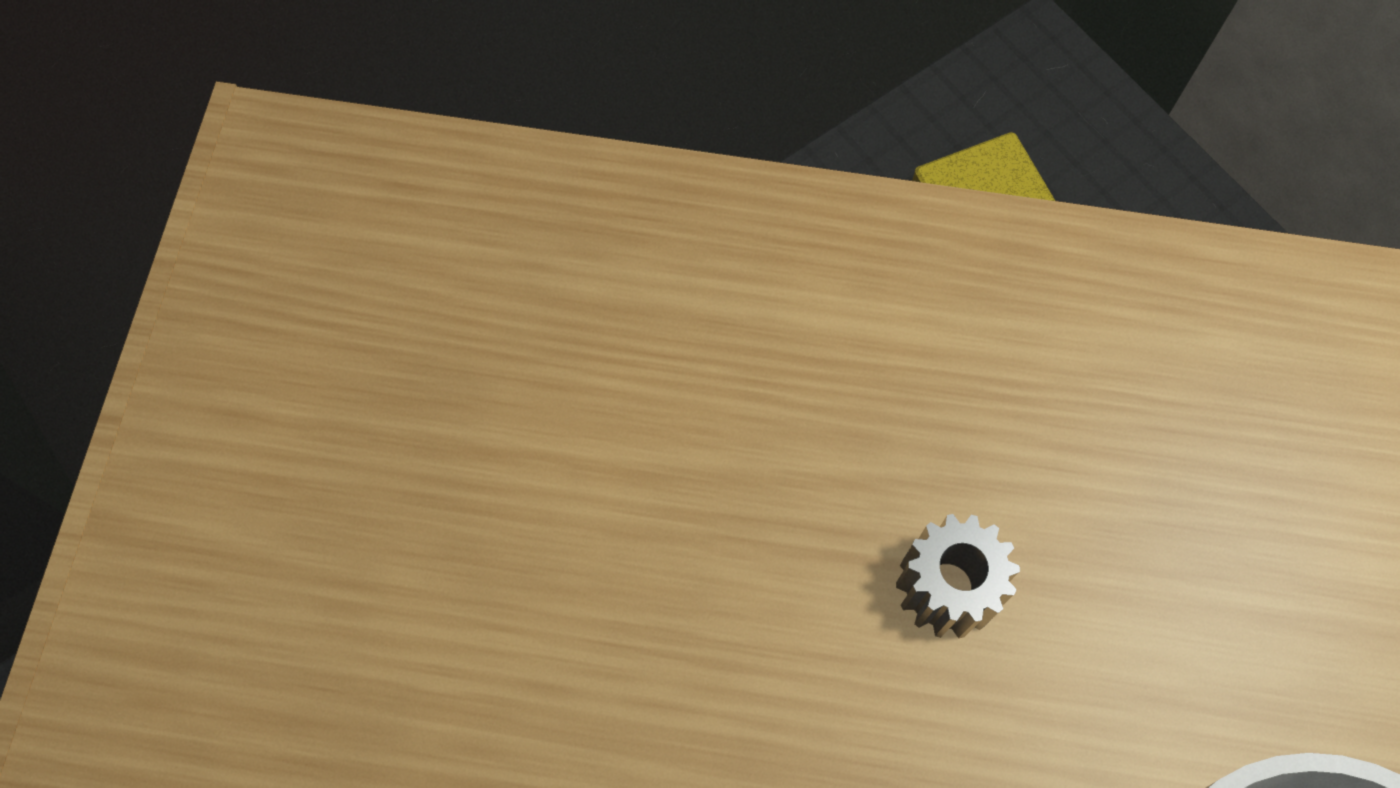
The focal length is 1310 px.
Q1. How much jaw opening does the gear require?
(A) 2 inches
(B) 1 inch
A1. (B) 1 inch

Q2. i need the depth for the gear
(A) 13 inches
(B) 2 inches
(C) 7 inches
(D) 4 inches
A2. (A) 13 inches

